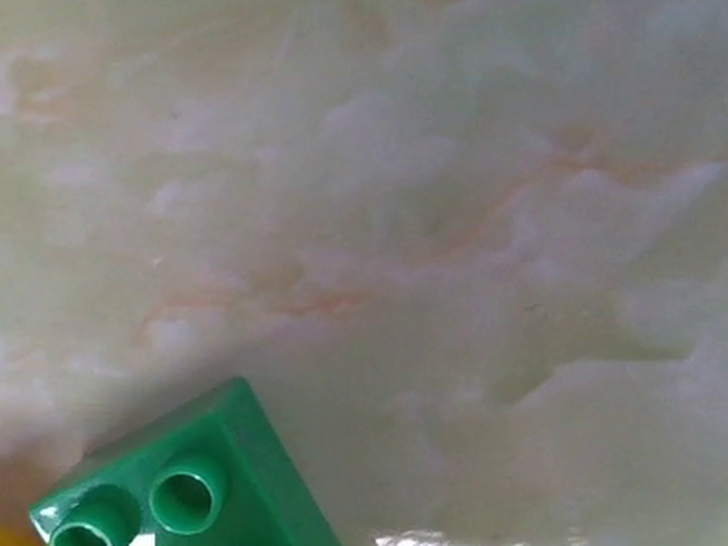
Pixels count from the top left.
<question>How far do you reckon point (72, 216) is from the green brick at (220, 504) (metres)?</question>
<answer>It comes to 0.050 m.</answer>
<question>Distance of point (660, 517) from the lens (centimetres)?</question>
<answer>Maybe 11.2 cm.</answer>
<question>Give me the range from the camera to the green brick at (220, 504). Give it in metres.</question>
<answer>0.092 m, roughly.</answer>
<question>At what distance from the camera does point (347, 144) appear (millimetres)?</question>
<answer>107 mm, roughly.</answer>
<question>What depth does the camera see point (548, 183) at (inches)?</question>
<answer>That's 4.2 in.</answer>
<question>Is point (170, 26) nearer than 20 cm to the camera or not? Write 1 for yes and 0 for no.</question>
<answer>1</answer>
